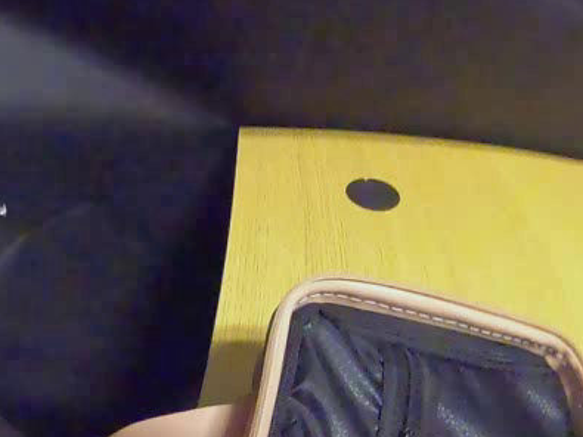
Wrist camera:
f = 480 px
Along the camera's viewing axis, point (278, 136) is 56.2 cm out.
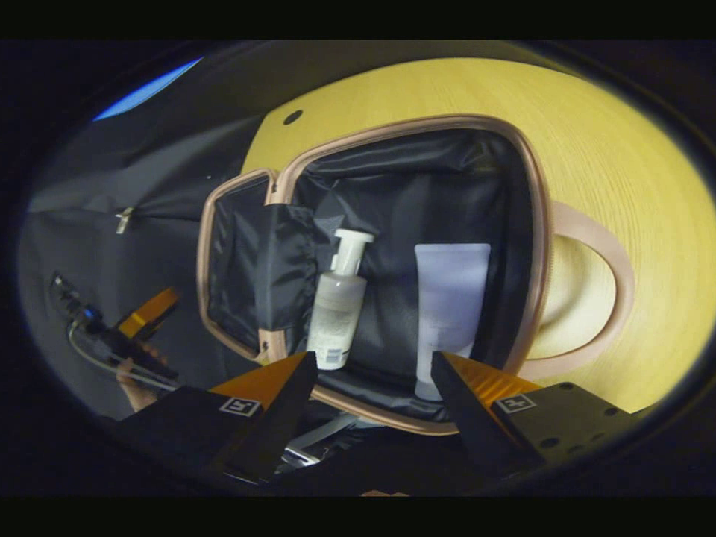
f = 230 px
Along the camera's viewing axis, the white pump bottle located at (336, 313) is 21.9 cm out.
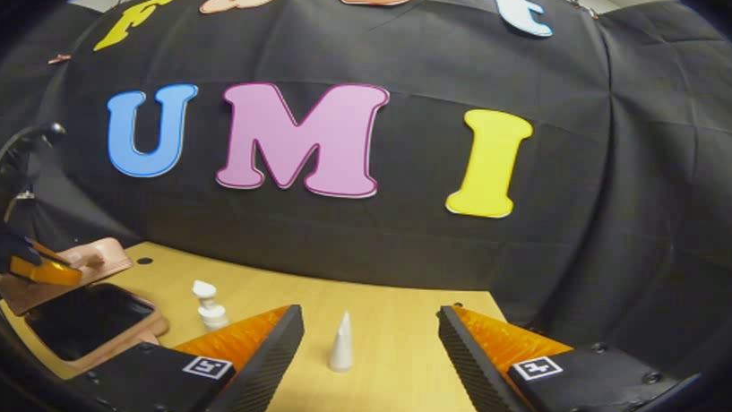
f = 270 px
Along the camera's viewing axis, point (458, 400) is 29.3 cm out.
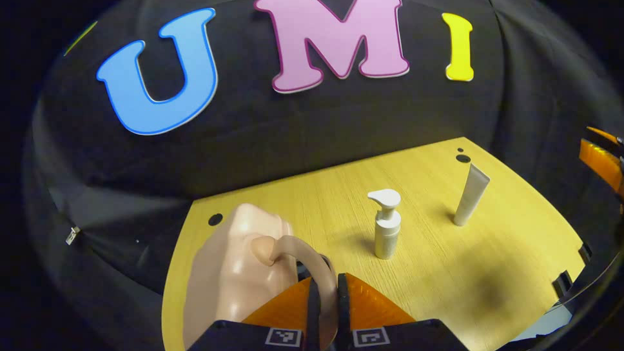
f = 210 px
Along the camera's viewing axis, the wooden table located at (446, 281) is 28.9 cm out.
